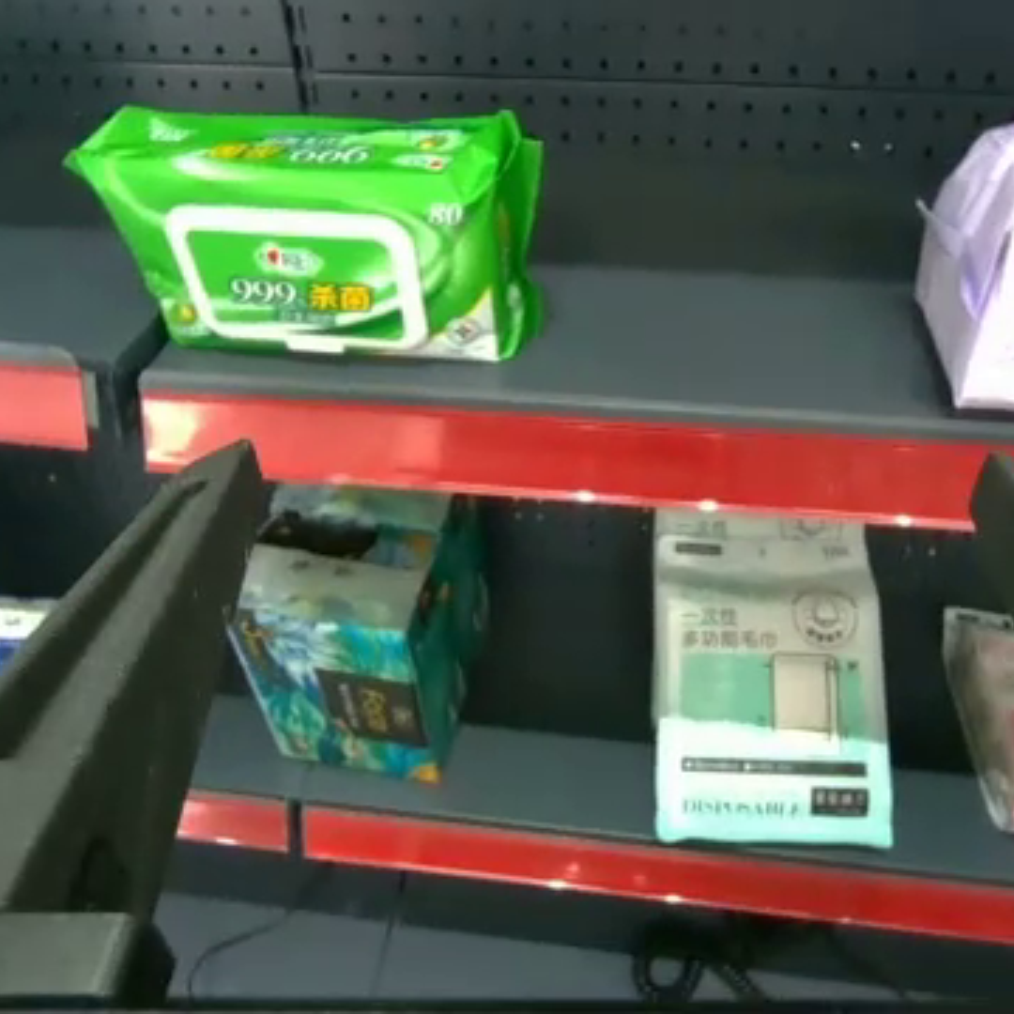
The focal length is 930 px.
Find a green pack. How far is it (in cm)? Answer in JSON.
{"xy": [308, 235], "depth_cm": 39.8}
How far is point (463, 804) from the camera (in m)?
0.702
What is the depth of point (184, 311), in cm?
44.5
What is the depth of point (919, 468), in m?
0.411
